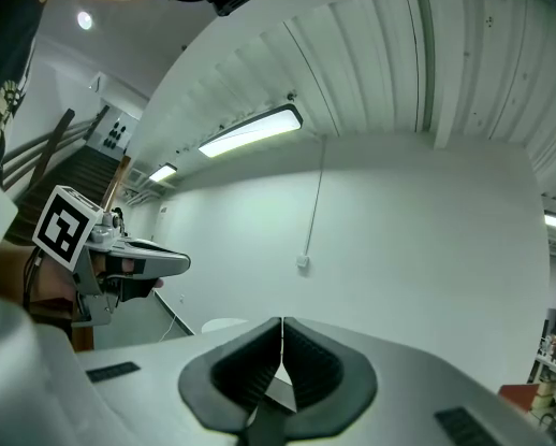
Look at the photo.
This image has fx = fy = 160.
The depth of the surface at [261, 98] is 132.3 centimeters.
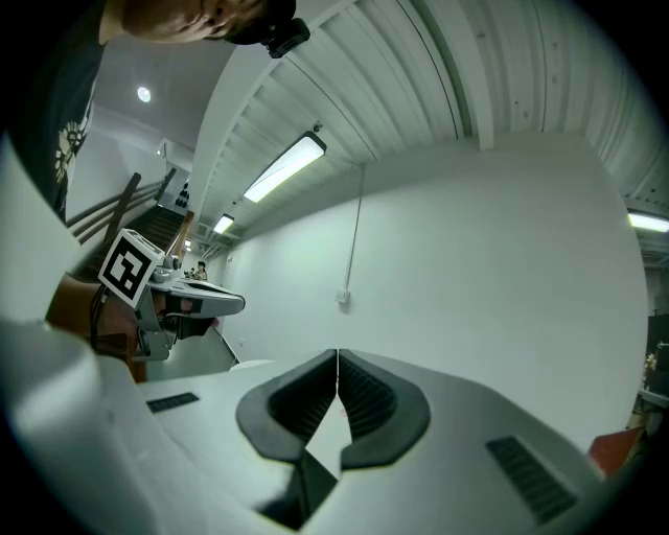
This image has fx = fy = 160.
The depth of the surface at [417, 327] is 77.1 centimeters.
